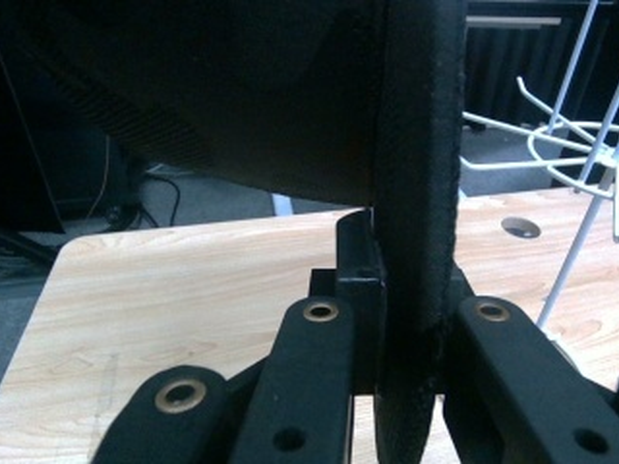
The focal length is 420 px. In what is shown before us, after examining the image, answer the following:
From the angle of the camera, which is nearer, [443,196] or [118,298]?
[443,196]

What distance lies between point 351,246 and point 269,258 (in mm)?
381

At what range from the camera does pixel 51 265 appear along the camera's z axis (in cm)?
129.6

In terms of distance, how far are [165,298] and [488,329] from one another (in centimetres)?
39.0

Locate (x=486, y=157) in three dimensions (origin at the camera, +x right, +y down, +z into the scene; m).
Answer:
(0.896, -0.377, 2.056)

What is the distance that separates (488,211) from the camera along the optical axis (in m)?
0.559

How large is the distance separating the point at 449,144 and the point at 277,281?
0.387 metres

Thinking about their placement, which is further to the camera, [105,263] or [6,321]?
[6,321]

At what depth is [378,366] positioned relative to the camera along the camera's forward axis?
0.084 m

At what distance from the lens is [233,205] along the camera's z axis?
5.373 ft

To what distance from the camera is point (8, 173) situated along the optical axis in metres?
1.288

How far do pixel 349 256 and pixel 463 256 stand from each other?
42.4cm

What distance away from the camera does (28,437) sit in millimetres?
305

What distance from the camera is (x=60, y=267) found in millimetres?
455

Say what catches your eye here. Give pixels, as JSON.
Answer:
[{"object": "dark band", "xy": [414, 194]}]

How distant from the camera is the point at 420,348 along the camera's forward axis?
71 mm

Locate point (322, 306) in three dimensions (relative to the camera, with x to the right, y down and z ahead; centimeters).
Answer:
(0.2, 1.4, 7.6)

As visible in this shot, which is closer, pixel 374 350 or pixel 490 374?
pixel 490 374
